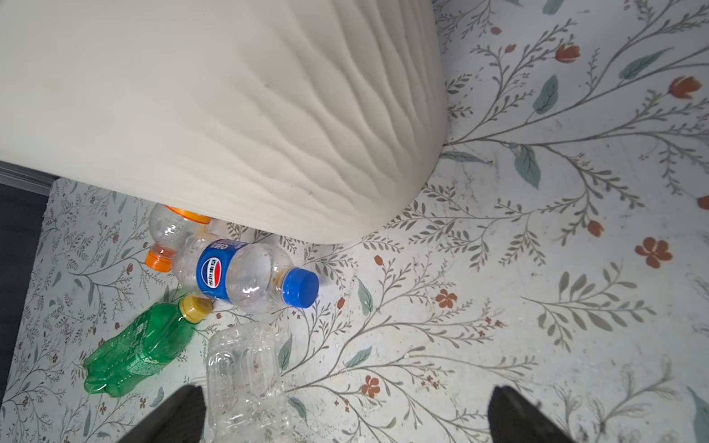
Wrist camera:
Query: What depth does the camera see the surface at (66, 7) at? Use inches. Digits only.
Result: 2.7
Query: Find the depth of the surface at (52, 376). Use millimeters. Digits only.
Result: 459
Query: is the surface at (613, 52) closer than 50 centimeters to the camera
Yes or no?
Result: Yes.
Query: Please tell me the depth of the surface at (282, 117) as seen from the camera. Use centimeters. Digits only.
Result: 12.4
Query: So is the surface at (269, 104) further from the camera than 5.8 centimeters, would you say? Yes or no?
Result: Yes.
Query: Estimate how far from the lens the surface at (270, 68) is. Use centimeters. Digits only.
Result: 10.6
